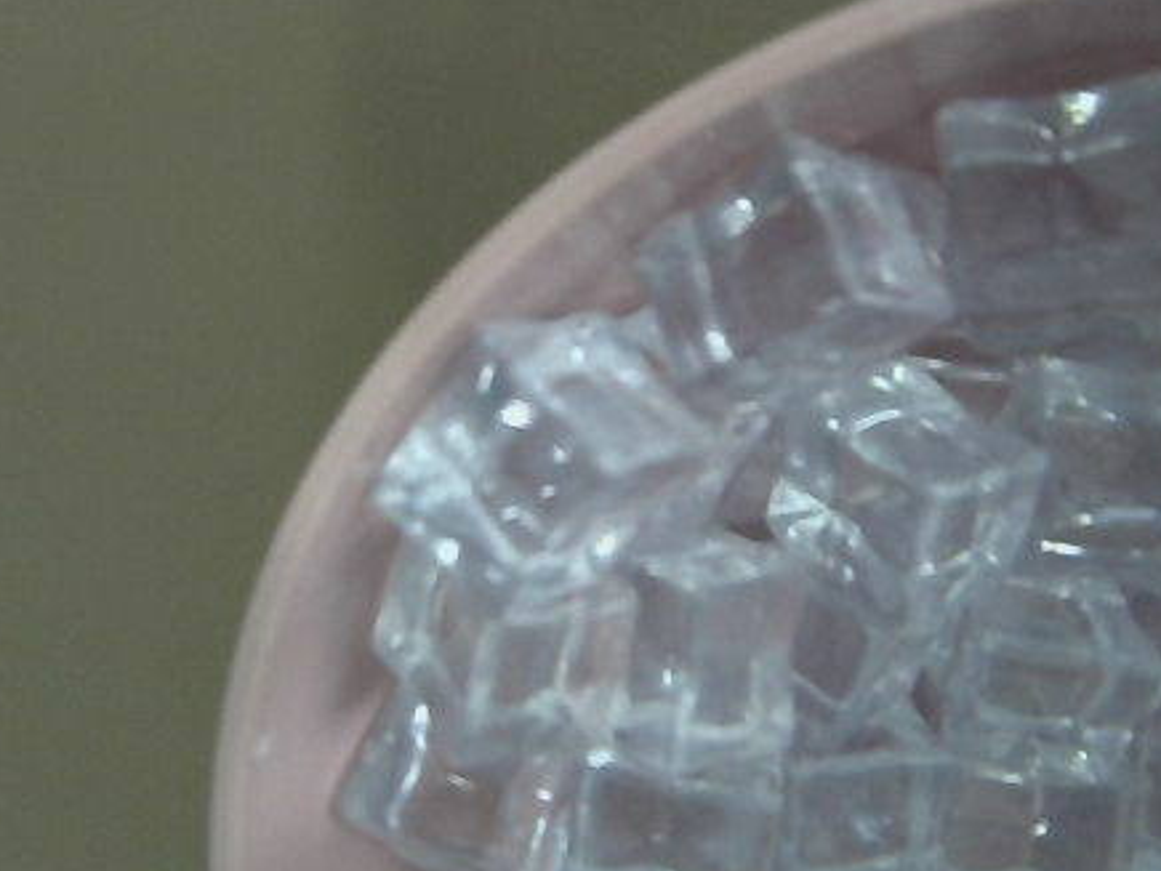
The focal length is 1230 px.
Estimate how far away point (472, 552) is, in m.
0.142
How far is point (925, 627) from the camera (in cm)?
15.0
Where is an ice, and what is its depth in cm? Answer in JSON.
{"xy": [1071, 246], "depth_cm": 13.5}
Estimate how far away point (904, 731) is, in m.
0.154
